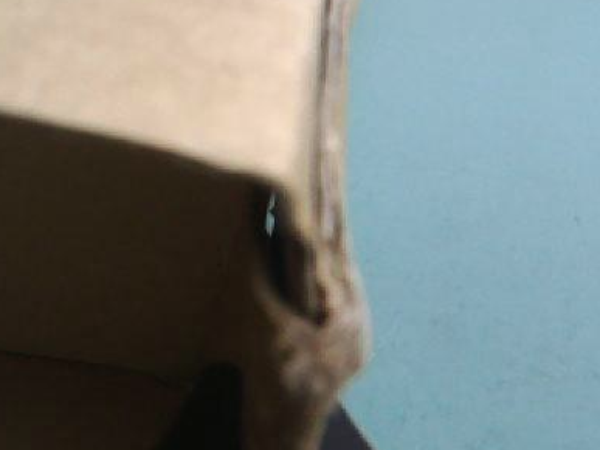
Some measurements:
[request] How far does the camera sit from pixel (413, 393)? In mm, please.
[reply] approximately 257 millimetres
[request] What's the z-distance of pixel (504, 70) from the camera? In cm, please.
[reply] approximately 36.5 centimetres
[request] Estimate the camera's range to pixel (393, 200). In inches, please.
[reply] approximately 12.1 inches
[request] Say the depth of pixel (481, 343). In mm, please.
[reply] approximately 274 millimetres
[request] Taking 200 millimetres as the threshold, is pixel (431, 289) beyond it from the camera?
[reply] yep
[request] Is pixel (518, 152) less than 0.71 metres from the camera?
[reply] yep
